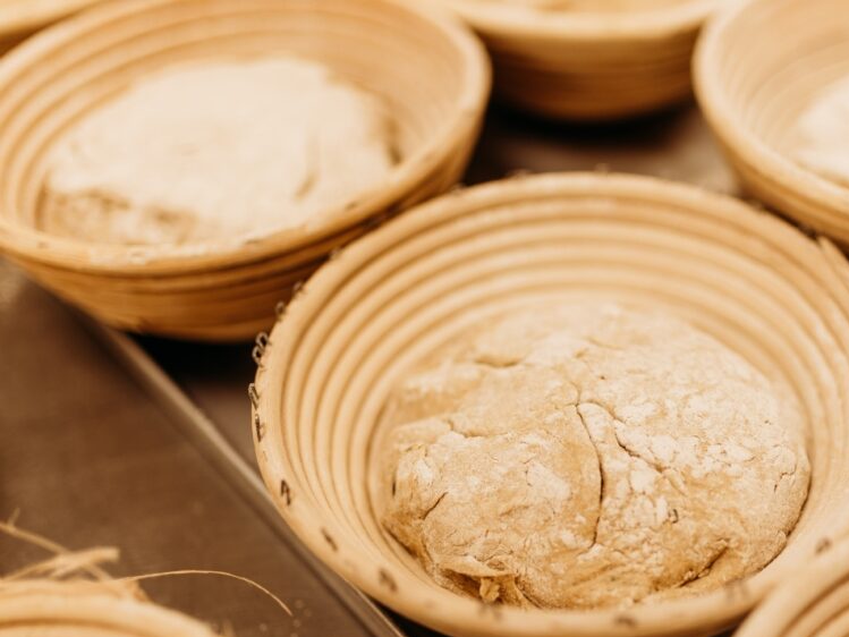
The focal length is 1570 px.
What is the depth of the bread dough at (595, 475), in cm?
59.6
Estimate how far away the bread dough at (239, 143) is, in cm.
71.0
